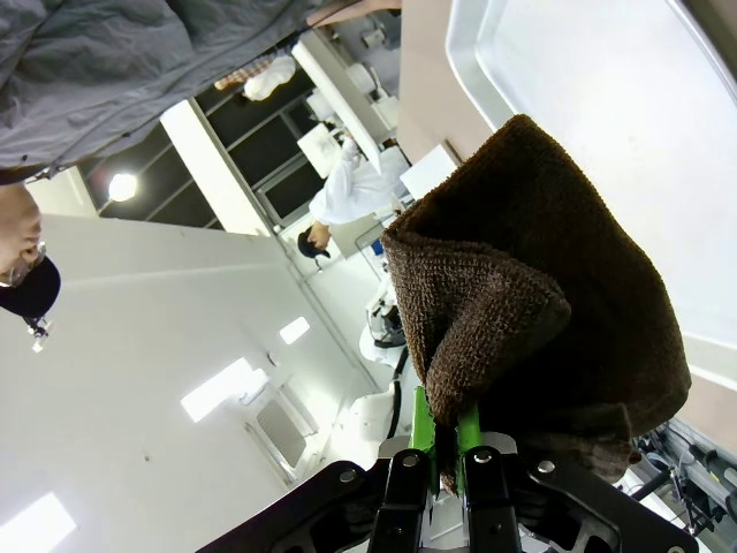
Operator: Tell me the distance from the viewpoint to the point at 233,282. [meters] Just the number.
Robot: 4.109
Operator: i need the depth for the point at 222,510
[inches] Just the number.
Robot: 81.8
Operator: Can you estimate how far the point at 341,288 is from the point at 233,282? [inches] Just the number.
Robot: 83.3
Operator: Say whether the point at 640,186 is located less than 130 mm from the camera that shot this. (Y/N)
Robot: N
